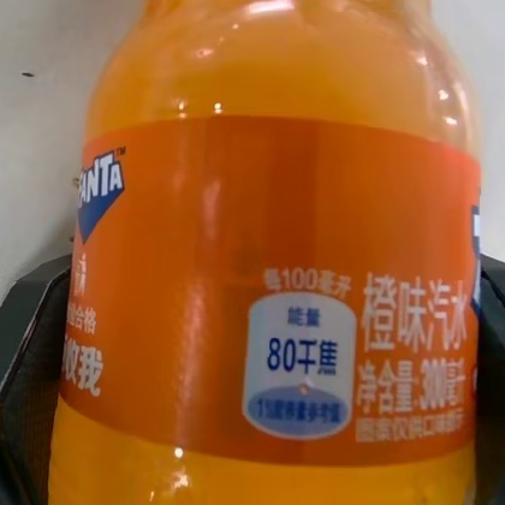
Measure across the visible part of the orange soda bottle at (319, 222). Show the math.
Real size ≈ 5.6 cm
Edges: (79, 219), (477, 225)
Size in pixels = √((477 − 79)² + (225 − 219)²) = 398 px
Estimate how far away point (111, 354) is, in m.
0.060
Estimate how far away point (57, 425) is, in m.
0.067
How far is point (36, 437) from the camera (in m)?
0.064
